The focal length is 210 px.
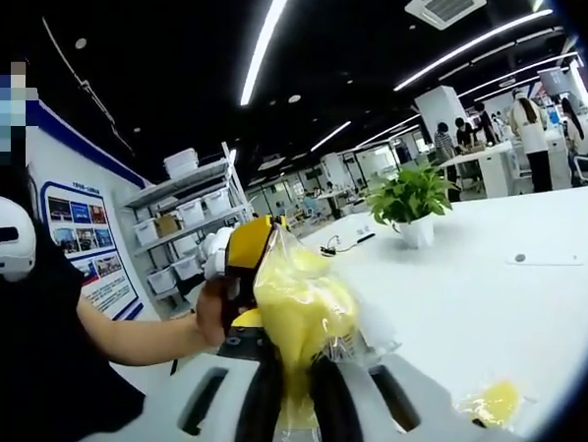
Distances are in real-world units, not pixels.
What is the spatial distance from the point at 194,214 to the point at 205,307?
2.069 m

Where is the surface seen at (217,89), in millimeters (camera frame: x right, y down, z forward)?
(-1026, -1742, 2220)

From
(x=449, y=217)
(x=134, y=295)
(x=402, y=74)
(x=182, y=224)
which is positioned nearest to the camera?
(x=449, y=217)

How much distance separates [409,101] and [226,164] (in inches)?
213.66

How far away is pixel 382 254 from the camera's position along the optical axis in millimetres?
852

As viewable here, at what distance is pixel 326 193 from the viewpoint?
5.701 metres

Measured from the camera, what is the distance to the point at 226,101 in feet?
8.557

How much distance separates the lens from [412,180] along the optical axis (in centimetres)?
65.8

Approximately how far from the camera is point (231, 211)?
208.2 centimetres

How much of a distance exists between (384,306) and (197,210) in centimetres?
204.3

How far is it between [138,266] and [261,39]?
2644 millimetres

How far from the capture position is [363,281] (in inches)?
28.28

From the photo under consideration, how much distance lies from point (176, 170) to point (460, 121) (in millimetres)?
4566

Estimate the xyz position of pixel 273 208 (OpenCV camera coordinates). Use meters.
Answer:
(-0.566, -0.359, 5.815)

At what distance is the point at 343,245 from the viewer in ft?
3.910

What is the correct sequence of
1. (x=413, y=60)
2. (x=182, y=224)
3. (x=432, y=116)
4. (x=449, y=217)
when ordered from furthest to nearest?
(x=432, y=116), (x=413, y=60), (x=182, y=224), (x=449, y=217)

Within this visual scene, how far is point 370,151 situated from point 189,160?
15.582 ft

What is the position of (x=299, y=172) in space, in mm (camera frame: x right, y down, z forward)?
(155, -1398, 5914)

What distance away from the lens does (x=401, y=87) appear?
326.3cm

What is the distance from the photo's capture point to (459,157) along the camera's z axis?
2548 millimetres

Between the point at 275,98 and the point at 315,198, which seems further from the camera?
the point at 315,198

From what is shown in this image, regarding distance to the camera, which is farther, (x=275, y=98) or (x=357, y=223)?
(x=275, y=98)

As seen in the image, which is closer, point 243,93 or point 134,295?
point 134,295
